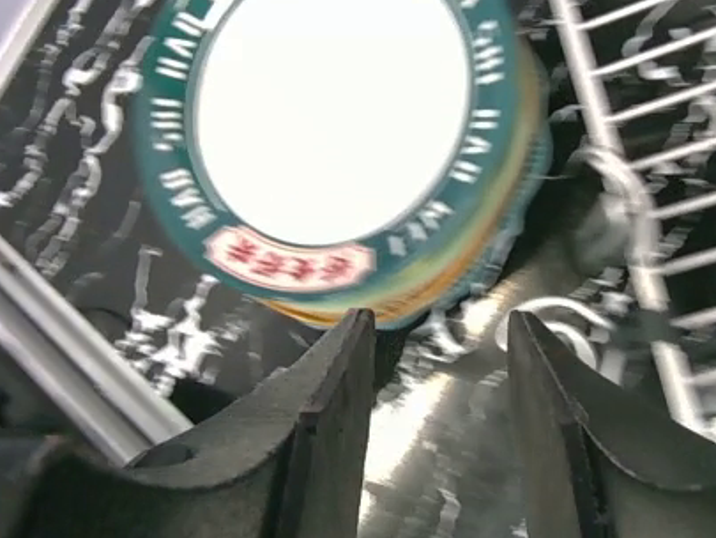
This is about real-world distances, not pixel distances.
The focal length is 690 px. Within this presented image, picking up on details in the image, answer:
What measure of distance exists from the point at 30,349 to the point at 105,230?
0.092 m

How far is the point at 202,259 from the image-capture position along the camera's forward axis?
0.347m

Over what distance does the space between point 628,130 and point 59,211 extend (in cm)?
37.1

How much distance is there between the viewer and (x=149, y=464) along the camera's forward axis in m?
0.074

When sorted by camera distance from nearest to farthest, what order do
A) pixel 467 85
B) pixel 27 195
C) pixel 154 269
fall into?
pixel 467 85 → pixel 154 269 → pixel 27 195

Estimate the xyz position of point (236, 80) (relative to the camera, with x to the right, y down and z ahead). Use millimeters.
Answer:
(-62, -98, 365)

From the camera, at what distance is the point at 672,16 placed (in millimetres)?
328

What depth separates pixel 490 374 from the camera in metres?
0.349

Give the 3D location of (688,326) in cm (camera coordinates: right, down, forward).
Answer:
(15.5, 2.7, 31.0)

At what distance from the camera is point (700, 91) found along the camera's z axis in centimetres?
31.8

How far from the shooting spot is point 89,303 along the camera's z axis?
46.9cm

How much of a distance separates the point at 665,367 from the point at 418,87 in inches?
6.58

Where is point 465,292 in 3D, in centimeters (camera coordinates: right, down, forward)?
(5.6, 1.2, 35.7)

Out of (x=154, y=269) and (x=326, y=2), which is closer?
(x=326, y=2)

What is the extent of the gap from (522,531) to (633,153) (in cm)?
19.4

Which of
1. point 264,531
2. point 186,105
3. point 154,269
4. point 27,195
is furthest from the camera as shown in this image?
point 27,195

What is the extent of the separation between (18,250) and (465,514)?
0.351 metres

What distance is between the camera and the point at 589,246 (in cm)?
33.4

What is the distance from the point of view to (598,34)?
13.51 inches

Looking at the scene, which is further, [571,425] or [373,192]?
[373,192]

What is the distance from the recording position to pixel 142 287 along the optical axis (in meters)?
0.451

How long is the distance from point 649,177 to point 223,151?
216 millimetres

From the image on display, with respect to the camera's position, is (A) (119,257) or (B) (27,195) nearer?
(A) (119,257)
